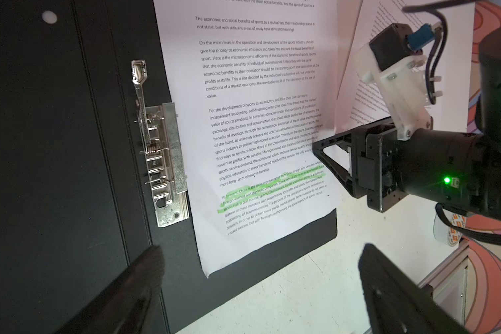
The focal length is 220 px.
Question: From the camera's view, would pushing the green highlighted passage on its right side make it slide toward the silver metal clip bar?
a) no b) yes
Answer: b)

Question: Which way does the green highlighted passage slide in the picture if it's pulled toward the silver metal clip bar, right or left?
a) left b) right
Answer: a)

